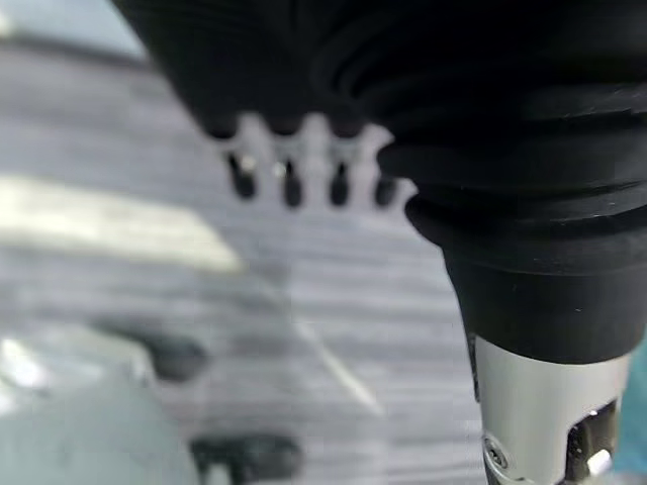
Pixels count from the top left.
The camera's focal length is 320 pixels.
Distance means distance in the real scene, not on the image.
Straight-line distance, the point at [153, 215] to the point at [115, 422]: 30.1 cm.
The camera's distance to the point at [57, 448] comes out to 20.7 cm.
Between the point at [76, 331] and the point at [115, 422], the one that lies farther from the camera is the point at [76, 331].
The distance from the camera to the point at [153, 215] is 47.7 cm.
